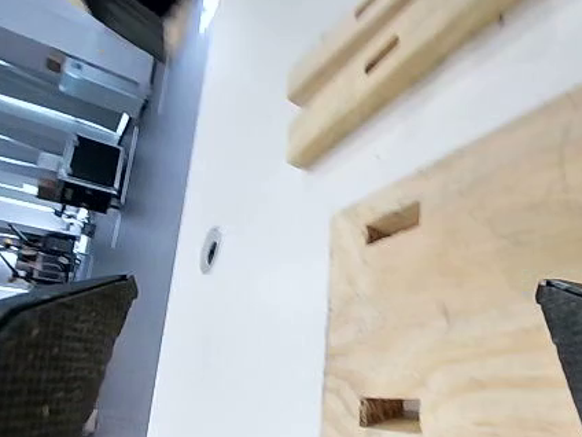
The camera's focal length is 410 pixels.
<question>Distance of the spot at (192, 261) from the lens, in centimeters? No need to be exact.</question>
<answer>54 cm</answer>
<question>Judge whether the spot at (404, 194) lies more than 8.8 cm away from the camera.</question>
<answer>yes</answer>
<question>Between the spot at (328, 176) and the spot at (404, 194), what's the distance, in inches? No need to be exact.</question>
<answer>5 in</answer>
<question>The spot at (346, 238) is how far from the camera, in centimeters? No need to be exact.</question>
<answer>22 cm</answer>
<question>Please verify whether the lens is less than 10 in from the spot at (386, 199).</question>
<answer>yes</answer>
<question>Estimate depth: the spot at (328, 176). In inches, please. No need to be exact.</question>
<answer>12 in</answer>
